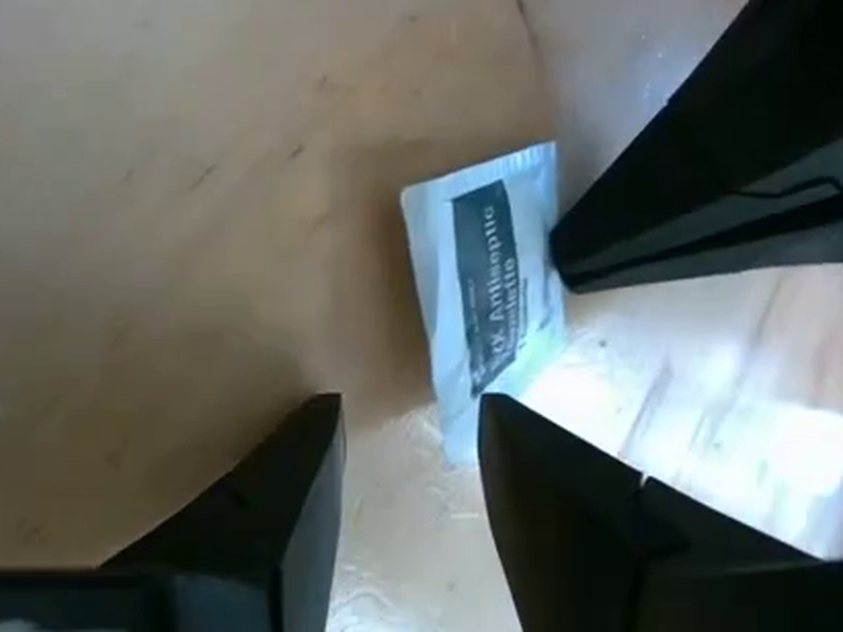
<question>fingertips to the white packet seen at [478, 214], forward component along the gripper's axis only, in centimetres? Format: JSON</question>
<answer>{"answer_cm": 2.2}</answer>
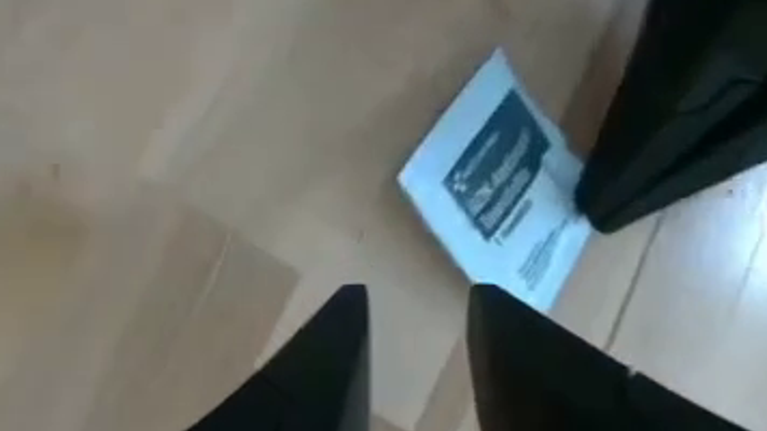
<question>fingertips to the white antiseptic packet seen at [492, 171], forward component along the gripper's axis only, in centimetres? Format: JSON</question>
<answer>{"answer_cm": 7.4}</answer>
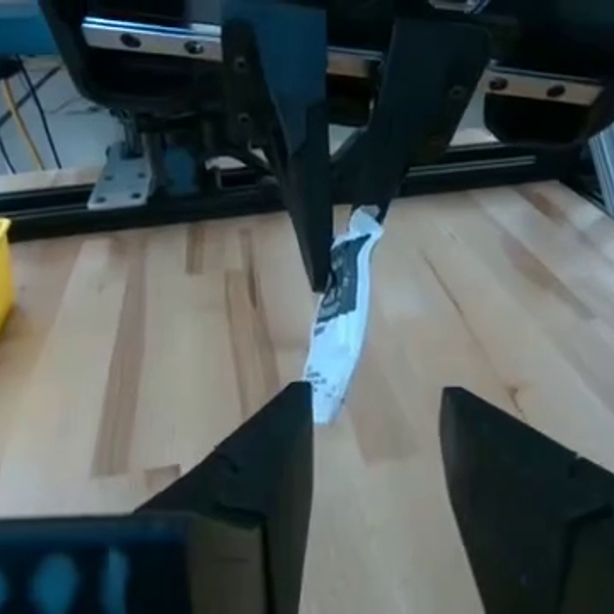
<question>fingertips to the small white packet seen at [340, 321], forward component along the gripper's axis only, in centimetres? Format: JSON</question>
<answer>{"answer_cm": 2.7}</answer>
